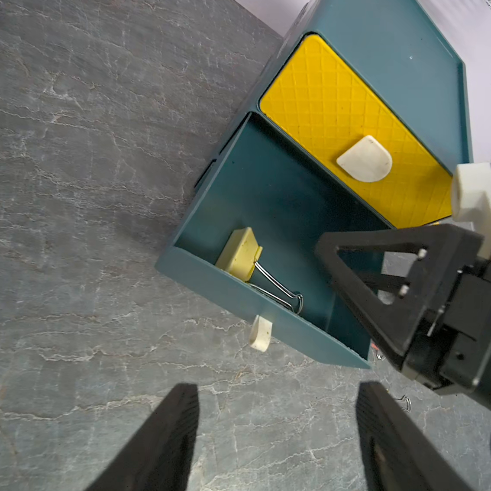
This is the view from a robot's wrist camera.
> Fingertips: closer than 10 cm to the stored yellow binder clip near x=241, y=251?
No.
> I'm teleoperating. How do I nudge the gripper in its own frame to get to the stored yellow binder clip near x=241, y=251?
Left: 2.7 cm, down: 4.3 cm, forward: 16.1 cm.
